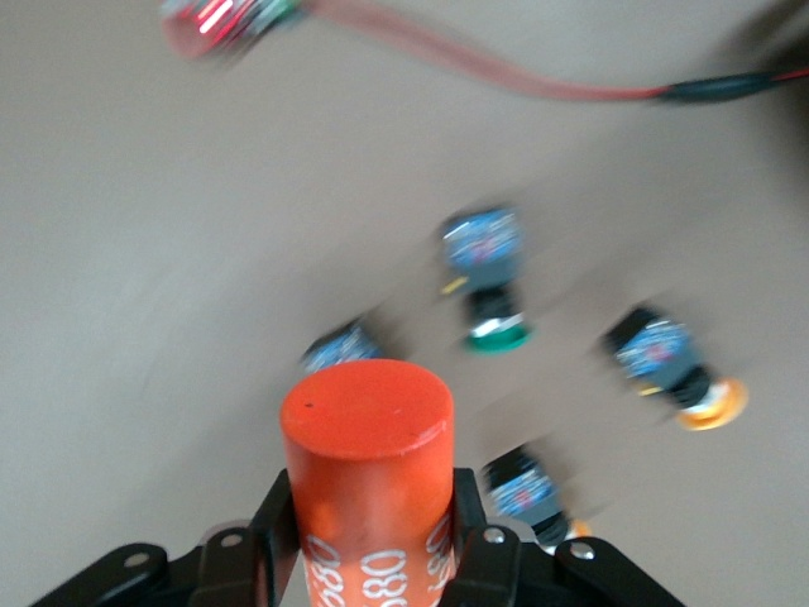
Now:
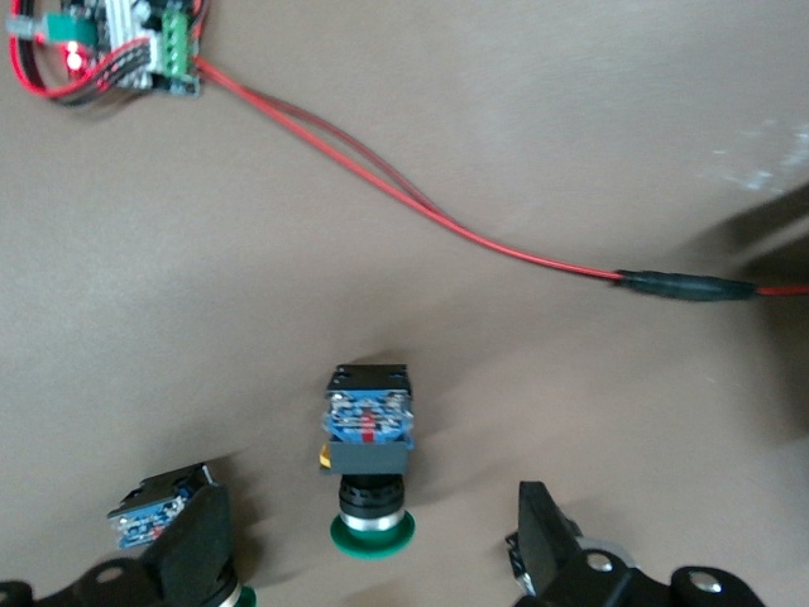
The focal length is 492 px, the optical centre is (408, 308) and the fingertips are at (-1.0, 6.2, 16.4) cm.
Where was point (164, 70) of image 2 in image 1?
[272, 15]
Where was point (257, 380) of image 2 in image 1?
[388, 241]
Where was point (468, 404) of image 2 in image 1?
[554, 228]
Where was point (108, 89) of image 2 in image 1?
[232, 42]
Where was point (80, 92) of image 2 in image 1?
[213, 50]
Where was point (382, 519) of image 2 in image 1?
[502, 321]
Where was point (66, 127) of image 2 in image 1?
[208, 77]
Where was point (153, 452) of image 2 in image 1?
[318, 313]
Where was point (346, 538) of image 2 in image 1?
[477, 344]
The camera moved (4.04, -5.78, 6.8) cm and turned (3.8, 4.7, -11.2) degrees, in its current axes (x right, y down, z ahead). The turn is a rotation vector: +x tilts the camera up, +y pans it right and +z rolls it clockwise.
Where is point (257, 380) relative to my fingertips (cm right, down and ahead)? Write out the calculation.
Match in image 1: (388, 241)
Lens distortion: small
With the camera's turn undone = (388, 241) rotated by (-3.8, -4.7, 11.2) degrees = (358, 267)
Shift in y = 267 - 380 = -113 px
Pixels from centre = 267 - 308 = -41 px
Depth = (focal length × move down - pixels from centre × move ahead) / shift = (492 × (-5.78) - (-41) × 6.8) / (-113) = (-2843.76 - (-278.8)) / (-113) = -2564.96 / (-113) = 22.7 cm
Right of the camera = (x - centre x) × depth / focal length = (257 - 408) × 22.7 / 492 = -7.0 cm
Down from the camera = (y - centre y) × depth / focal length = (380 - 308) × 22.7 / 492 = 3.3 cm
Offset = (right, down, depth) - fingertips = (-7.0, 3.3, 22.7) - (-1.0, 6.2, 16.4) = (-6.0, -2.9, 6.3) cm
Between the fingers? no
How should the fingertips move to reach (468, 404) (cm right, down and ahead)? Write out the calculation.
Match in image 1: (554, 228)
Lens distortion: small
With the camera's turn undone = (554, 228) rotated by (-3.8, -4.7, 11.2) degrees = (520, 287)
Shift in y = 287 - 404 = -117 px
Pixels from centre = 287 - 308 = -21 px
Depth = (focal length × move down - pixels from centre × move ahead) / shift = (492 × (-5.78) - (-21) × 6.8) / (-117) = (-2843.76 - (-142.8)) / (-117) = -2700.96 / (-117) = 23.1 cm
Right of the camera = (x - centre x) × depth / focal length = (468 - 408) × 23.1 / 492 = 2.8 cm
Down from the camera = (y - centre y) × depth / focal length = (404 - 308) × 23.1 / 492 = 4.5 cm
Offset = (right, down, depth) - fingertips = (2.8, 4.5, 23.1) - (-1.0, 6.2, 16.4) = (3.8, -1.7, 6.7) cm
Between the fingers? no
